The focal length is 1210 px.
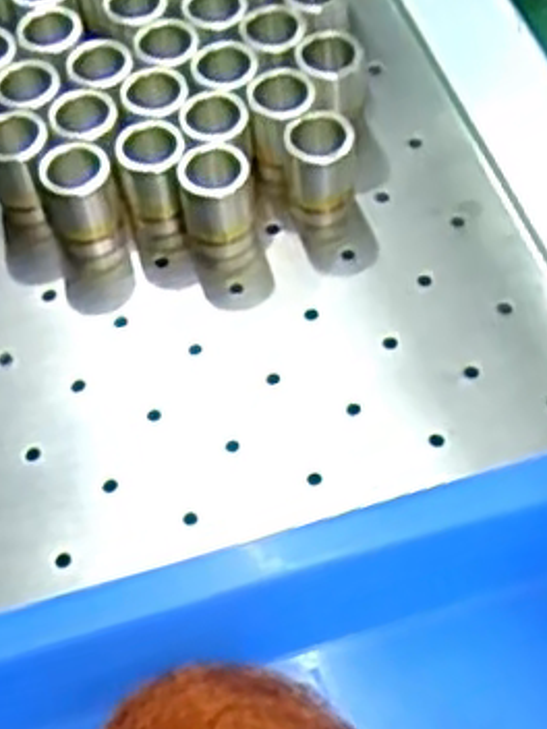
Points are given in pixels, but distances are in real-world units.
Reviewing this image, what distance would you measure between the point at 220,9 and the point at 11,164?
0.306 feet

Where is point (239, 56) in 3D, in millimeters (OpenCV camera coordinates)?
(-11, -101, 427)

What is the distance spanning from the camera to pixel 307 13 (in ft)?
1.43

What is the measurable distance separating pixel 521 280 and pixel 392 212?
5.3 centimetres

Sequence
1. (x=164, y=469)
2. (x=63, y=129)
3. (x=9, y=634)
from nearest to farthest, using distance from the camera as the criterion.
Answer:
(x=9, y=634) < (x=164, y=469) < (x=63, y=129)

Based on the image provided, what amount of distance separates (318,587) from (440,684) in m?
0.04

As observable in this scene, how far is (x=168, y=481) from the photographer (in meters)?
0.37

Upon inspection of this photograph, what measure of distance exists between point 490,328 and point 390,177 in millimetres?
72

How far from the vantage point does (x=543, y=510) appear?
0.32 metres

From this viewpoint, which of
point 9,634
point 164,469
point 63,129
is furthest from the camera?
point 63,129

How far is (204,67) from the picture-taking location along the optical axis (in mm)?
424

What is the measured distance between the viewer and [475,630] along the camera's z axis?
0.33 metres

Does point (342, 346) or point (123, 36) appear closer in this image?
point (342, 346)

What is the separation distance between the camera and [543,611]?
0.33 m

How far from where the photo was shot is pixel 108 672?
1.015 ft

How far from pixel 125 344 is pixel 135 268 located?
0.04 metres

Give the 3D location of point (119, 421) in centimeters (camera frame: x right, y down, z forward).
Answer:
(-4.8, 1.8, 38.3)

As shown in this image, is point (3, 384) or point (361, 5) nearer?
point (3, 384)

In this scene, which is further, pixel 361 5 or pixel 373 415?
pixel 361 5

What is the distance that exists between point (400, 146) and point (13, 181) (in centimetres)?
13.2

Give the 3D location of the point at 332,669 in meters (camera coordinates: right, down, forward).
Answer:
(0.016, 0.084, 0.328)

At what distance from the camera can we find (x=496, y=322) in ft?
1.30

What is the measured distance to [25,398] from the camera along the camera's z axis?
1.262ft
